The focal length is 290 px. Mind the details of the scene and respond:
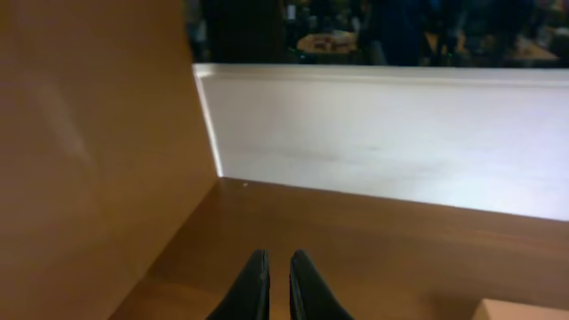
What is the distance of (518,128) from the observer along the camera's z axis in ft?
2.25

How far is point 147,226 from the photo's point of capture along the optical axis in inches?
27.52

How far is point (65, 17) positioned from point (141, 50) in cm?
17.0

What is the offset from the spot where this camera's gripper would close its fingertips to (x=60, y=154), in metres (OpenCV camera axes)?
(-0.380, -0.045, 0.388)

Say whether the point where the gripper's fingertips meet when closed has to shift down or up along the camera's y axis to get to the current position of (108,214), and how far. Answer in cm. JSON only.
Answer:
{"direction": "down", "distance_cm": 7.7}

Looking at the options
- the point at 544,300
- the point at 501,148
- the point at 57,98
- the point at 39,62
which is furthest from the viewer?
the point at 501,148

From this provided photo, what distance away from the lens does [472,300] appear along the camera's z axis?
0.60 m

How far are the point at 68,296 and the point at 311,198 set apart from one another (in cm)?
62.7

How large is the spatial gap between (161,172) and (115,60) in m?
0.28

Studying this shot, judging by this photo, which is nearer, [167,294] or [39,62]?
[39,62]

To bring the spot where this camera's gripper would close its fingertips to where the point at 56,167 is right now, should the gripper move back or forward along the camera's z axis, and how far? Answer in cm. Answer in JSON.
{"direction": "forward", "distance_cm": 38.5}

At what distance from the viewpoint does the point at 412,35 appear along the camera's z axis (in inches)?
27.85

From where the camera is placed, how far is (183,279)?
677mm

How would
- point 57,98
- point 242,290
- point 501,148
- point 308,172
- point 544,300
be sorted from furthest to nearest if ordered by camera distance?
point 308,172, point 501,148, point 544,300, point 57,98, point 242,290

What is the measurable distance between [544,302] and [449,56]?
57.4 centimetres

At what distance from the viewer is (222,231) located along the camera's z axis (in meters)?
0.81

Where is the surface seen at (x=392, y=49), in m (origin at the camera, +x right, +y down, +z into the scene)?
(0.273, -0.284, 0.733)

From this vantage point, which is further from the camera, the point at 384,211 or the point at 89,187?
the point at 384,211

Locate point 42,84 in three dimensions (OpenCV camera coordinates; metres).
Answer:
(-0.383, -0.119, 0.449)

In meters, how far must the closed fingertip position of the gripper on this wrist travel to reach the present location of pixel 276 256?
0.66

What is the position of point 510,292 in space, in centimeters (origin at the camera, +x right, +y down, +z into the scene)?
(48.0, 28.2, 60.8)

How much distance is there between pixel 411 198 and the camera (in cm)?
86.7

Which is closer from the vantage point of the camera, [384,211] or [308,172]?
[384,211]

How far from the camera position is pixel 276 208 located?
87.3cm

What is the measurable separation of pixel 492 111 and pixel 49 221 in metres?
0.94

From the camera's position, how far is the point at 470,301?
596 millimetres

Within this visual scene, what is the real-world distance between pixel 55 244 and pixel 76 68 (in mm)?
306
